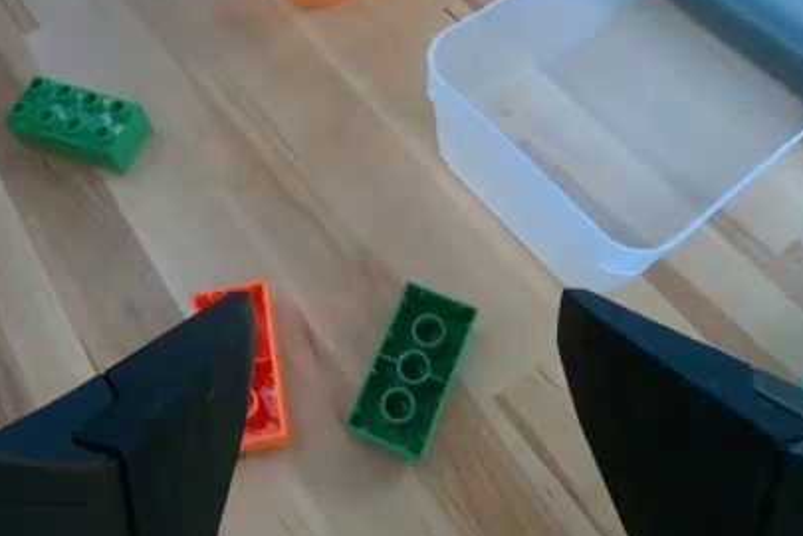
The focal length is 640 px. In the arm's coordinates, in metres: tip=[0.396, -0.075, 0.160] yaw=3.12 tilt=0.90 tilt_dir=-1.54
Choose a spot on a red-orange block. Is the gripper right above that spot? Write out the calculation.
Red-orange block: at (264, 419)
Spot straight below the gripper: (408, 473)
Offset right in the image ≈ -0.055 m
Offset up in the image ≈ 0.018 m
Image right, in the arm's axes = (cos(yaw), sin(yaw)) = (cos(3.12), sin(3.12)) = (-1.000, 0.022)
Image up, in the arm's axes = (-sin(yaw), cos(yaw)) = (-0.022, -1.000)
Move = offset right × image right + offset up × image up = -0.055 × (-1.000, 0.022) + 0.018 × (-0.022, -1.000) = (0.055, -0.019) m
Goal = tip + move = (0.396, -0.075) + (0.055, -0.019) = (0.451, -0.094) m
Distance to move = √(0.055² + (-0.019)²) = 0.058 m
Lined up (within 0.02 m)? 0.058 ≥ 0.02, so no
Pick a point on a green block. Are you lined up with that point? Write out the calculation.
Green block: at (401, 403)
Spot straight below the gripper: (408, 473)
Offset right in the image ≈ -0.001 m
Offset up in the image ≈ 0.023 m
Image right, in the arm's axes = (cos(yaw), sin(yaw)) = (cos(3.12), sin(3.12)) = (-1.000, 0.022)
Image up, in the arm's axes = (-sin(yaw), cos(yaw)) = (-0.022, -1.000)
Move = offset right × image right + offset up × image up = -0.001 × (-1.000, 0.022) + 0.023 × (-0.022, -1.000) = (0.000, -0.023) m
Goal = tip + move = (0.396, -0.075) + (0.000, -0.023) = (0.396, -0.098) m
Distance to move = √(0.000² + (-0.023)²) = 0.023 m
Lined up (within 0.02 m)? 0.023 ≥ 0.02, so no
